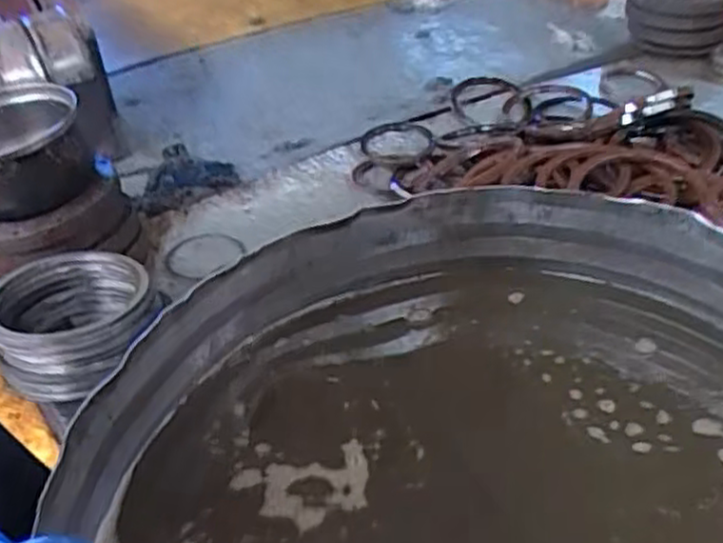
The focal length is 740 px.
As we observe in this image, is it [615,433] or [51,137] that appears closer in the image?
[615,433]

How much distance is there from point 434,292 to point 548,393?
192mm

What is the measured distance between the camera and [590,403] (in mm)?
576

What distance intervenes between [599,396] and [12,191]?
38.76 inches

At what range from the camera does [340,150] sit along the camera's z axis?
64.36 inches

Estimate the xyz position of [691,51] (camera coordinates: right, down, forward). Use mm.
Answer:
(1028, -685, 2243)

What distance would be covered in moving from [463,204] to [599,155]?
0.552 m

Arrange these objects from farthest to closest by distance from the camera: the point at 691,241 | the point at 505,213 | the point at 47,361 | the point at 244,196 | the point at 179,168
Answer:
the point at 179,168 → the point at 244,196 → the point at 47,361 → the point at 505,213 → the point at 691,241

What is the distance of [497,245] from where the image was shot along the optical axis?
0.707m

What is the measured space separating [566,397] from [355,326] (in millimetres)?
233

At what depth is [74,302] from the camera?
1.207 metres

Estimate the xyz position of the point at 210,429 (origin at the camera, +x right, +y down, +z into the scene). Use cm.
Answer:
(-12.0, 12.6, 59.6)

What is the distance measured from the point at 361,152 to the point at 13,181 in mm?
723

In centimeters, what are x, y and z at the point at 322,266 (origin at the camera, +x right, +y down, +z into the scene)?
(-3.6, -0.5, 69.0)

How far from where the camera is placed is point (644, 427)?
555mm

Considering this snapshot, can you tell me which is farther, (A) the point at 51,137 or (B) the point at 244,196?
(B) the point at 244,196

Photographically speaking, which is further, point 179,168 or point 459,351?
point 179,168

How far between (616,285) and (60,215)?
89.9 centimetres

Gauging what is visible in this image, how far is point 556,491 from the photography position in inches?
20.34

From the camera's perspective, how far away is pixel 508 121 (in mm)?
1831

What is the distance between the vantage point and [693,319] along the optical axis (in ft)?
2.124

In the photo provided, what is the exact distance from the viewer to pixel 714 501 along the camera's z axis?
0.495 meters

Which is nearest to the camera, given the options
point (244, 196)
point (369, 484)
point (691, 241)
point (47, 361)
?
point (369, 484)
